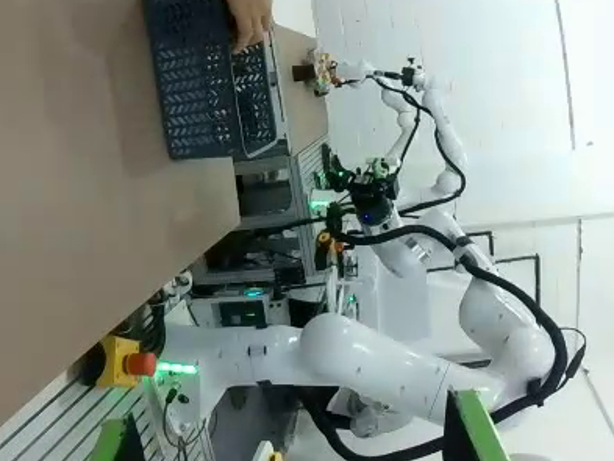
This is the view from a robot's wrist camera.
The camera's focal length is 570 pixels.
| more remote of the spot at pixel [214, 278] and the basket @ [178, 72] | the spot at pixel [214, 278] |
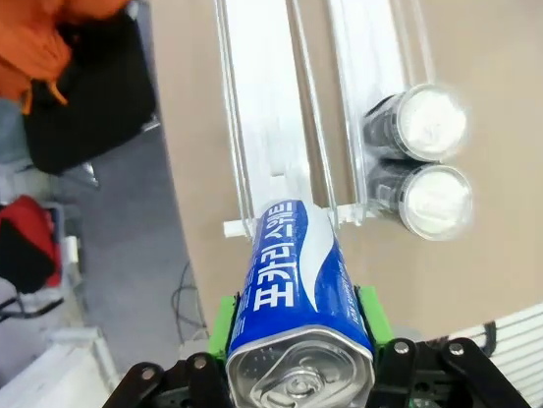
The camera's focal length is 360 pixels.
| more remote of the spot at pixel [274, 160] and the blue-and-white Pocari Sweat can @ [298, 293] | the spot at pixel [274, 160] |
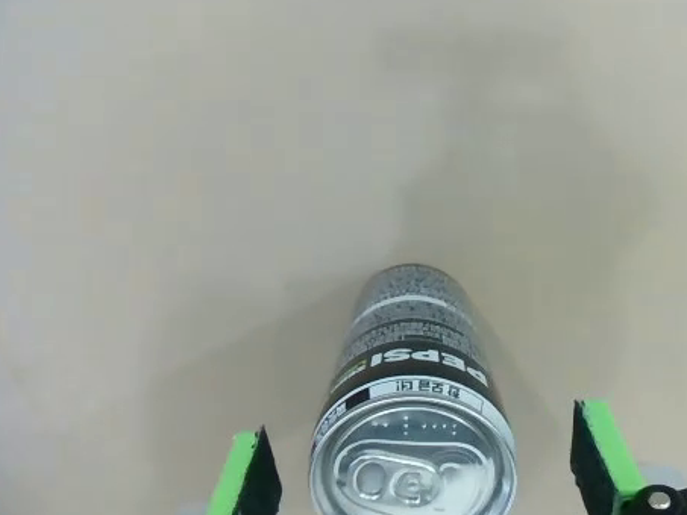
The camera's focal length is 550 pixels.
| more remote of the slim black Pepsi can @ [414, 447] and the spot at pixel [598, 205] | the spot at pixel [598, 205] |
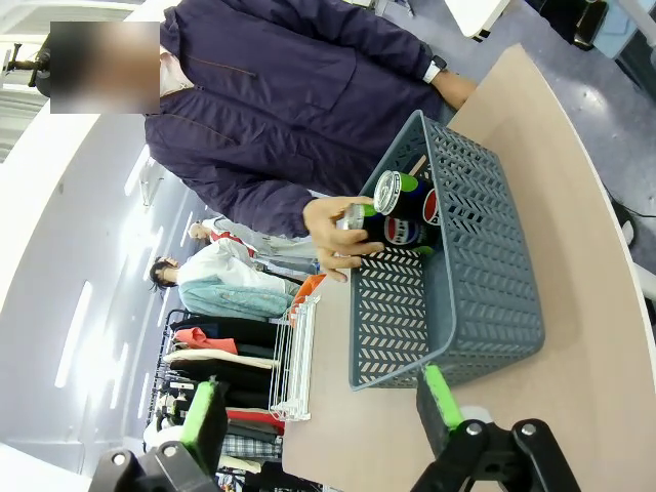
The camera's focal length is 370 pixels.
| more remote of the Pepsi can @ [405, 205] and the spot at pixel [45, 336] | the spot at pixel [45, 336] |
